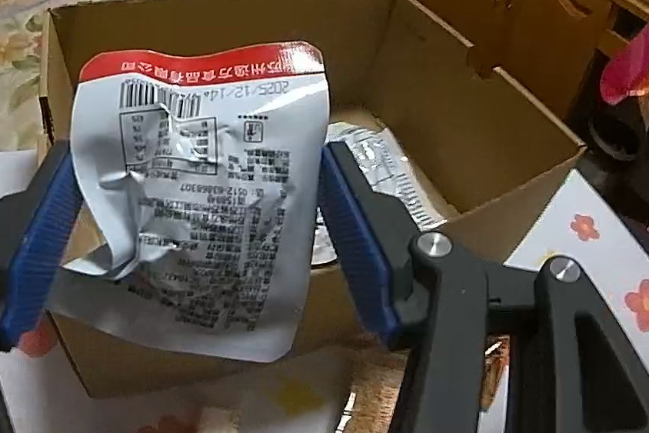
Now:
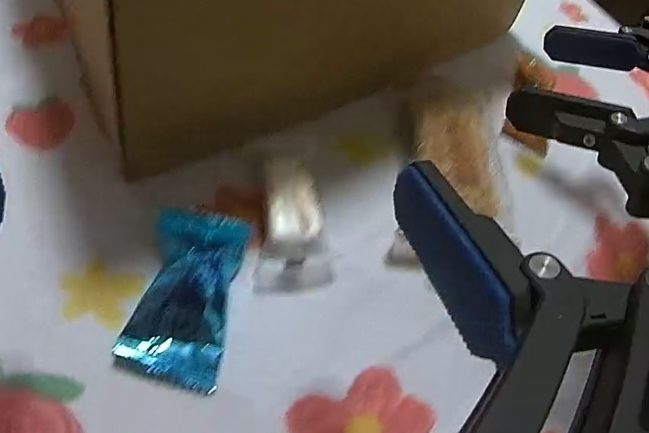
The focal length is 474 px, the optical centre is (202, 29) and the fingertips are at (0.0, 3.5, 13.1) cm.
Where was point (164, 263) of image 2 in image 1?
out of view
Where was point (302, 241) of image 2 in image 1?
out of view
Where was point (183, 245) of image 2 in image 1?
out of view
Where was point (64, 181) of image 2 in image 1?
[41, 384]
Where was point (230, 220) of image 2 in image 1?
out of view
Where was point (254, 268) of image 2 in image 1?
out of view
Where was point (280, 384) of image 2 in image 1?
out of view
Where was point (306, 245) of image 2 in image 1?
out of view
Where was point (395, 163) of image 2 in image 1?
[327, 412]
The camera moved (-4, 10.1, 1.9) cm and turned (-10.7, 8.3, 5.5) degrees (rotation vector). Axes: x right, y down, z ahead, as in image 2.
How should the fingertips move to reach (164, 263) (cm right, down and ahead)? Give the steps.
In image 1: out of view, so can't triangulate
Depth by eye ≈ 16.3 cm
Right of the camera ≈ -1.4 cm
Down from the camera ≈ 8.8 cm
Offset = (right, down, depth) − fingertips = (-1.4, 8.8, 16.3) − (0.0, 3.5, 13.1) = (-1.4, 5.3, 3.2) cm
Would the fingertips close on that exact spot? no
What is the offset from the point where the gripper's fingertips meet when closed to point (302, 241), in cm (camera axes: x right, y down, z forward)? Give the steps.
In image 1: out of view, so can't triangulate
Depth by eye ≈ 17.1 cm
Right of the camera ≈ 3.9 cm
Down from the camera ≈ 8.4 cm
Offset = (right, down, depth) − fingertips = (3.9, 8.4, 17.1) − (0.0, 3.5, 13.1) = (3.9, 4.9, 4.0) cm
Would the fingertips close on that exact spot? no
